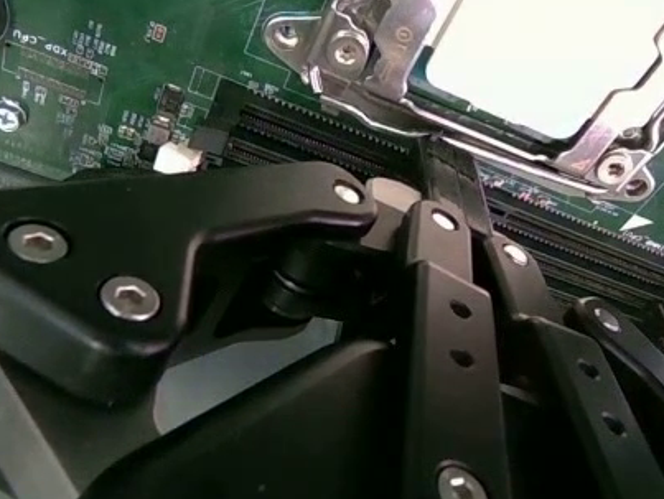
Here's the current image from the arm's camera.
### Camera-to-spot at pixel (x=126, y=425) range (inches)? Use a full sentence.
The camera is separated from the spot at pixel (x=126, y=425) by 2.8 inches.

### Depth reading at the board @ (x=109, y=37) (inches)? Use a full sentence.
The board @ (x=109, y=37) is at a depth of 5.6 inches.

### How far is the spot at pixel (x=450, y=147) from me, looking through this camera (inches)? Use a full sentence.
The estimated depth of the spot at pixel (x=450, y=147) from the camera is 5.7 inches.

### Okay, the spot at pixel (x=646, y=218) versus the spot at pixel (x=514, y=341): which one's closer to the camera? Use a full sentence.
Comparing the spot at pixel (x=646, y=218) and the spot at pixel (x=514, y=341), the smaller distance from the camera belongs to the spot at pixel (x=514, y=341).

